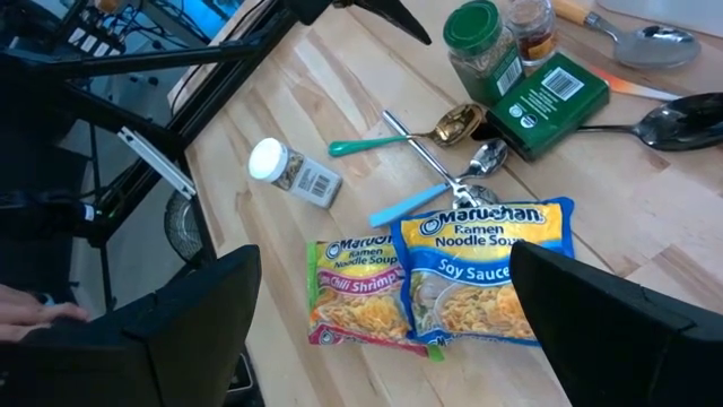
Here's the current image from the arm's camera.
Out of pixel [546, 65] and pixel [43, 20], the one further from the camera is pixel [43, 20].
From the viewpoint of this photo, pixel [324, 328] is 35 cm away.
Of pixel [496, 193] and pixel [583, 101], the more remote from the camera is pixel [496, 193].
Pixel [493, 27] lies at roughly 28 cm from the camera.
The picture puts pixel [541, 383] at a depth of 28 cm.
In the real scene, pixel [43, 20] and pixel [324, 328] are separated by 179 cm, point to point.
